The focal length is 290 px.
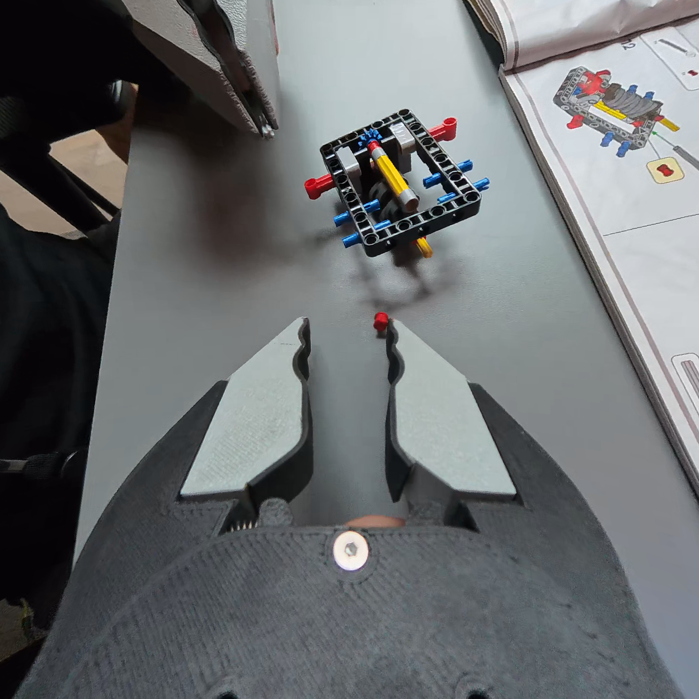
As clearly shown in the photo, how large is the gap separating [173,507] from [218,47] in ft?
0.763

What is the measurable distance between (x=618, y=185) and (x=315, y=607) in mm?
222

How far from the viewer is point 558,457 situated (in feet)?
0.421

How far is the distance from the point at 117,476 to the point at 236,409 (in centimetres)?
13.5

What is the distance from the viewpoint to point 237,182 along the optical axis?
0.685 feet

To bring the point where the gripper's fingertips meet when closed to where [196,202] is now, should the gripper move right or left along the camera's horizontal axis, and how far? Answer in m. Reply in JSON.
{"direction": "left", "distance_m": 0.109}

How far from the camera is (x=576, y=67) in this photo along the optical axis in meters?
0.180

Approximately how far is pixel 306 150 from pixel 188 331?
0.147 metres

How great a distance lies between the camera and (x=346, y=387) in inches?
6.05

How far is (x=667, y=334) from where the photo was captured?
0.131 m

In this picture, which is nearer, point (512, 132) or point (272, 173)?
point (512, 132)

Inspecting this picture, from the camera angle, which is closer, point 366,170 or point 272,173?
point 366,170

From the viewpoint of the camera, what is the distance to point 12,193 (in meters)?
1.306

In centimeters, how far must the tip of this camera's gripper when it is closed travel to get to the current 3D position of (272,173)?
13.3

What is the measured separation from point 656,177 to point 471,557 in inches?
8.37

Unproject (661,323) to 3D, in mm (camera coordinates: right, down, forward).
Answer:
(141, -12, 133)

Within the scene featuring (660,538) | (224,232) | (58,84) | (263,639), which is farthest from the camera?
(58,84)

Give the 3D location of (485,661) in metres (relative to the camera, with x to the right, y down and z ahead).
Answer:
(0.018, 0.041, 0.039)

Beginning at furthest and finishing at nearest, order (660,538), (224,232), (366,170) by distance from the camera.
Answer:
(224,232) → (366,170) → (660,538)

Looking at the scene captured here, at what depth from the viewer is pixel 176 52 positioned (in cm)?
12.4

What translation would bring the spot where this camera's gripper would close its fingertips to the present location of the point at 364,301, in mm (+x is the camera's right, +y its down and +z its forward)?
(9, -13, 13)

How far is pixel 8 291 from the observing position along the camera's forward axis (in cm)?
20.8

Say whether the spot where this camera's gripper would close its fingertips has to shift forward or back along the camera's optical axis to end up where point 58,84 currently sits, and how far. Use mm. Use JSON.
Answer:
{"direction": "forward", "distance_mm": 120}

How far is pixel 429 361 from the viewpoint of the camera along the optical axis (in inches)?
4.08

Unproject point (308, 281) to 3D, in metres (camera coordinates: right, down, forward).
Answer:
(-0.024, -0.041, 0.176)

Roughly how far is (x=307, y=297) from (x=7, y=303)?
216 millimetres
